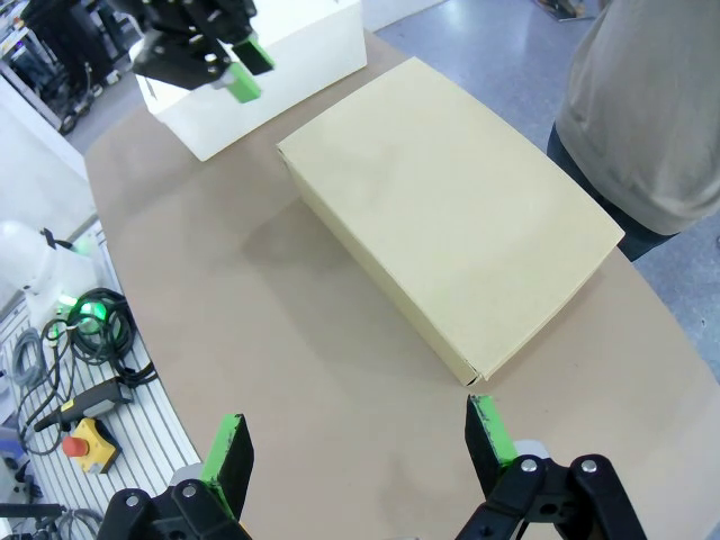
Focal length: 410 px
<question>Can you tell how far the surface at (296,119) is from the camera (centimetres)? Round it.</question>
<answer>62</answer>
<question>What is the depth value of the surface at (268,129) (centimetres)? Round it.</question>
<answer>62</answer>
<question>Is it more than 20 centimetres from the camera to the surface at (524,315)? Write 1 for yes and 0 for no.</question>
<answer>1</answer>
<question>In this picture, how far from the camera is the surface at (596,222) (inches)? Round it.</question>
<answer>14</answer>
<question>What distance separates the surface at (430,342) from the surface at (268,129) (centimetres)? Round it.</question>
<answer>42</answer>
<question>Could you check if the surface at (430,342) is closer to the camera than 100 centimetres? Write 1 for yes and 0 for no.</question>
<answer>1</answer>
